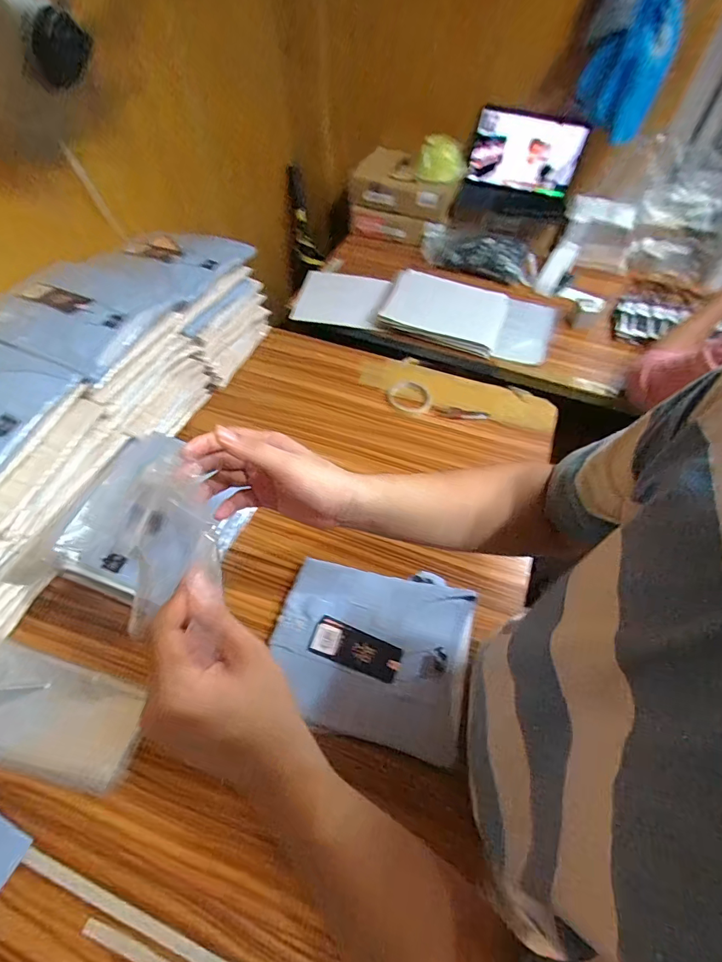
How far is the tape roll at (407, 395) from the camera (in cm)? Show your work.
Edge pixels: (385, 397), (431, 397)
Actual size: about 9.2 cm
Apparent size = 431 - 385 = 46 px
Focal length: about 440 px
Distance = focal length * actual size / apparent size = 440 * 9.2 / 46 = 88.0 cm
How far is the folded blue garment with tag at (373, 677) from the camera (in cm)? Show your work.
Edge pixels: (269, 650), (467, 673)
Actual size: about 27.0 cm
Apparent size = sqrt((467 - 269)^2 + (673 - 650)^2) = 199 px
Distance = focal length * actual size / apparent size = 440 * 27.0 / 199 = 59.7 cm
